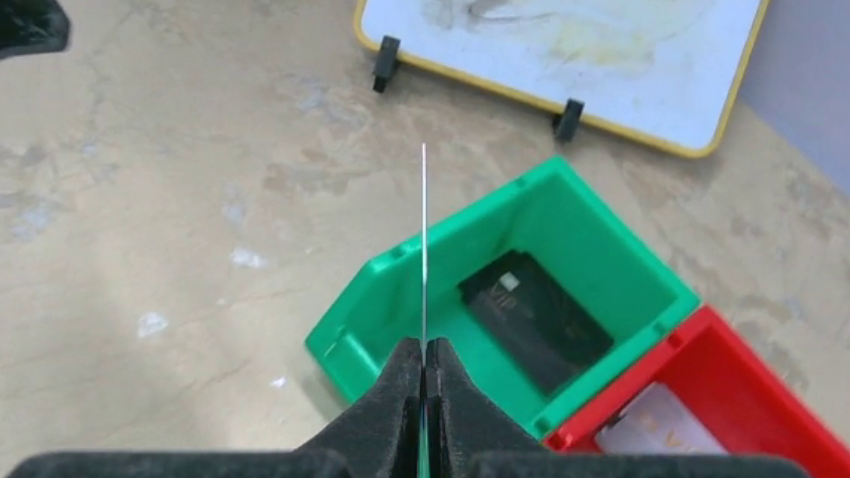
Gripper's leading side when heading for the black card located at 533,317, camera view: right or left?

right

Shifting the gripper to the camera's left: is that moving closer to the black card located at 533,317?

no

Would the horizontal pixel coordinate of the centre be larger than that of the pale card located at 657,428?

no

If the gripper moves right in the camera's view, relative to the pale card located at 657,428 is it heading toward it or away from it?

toward it

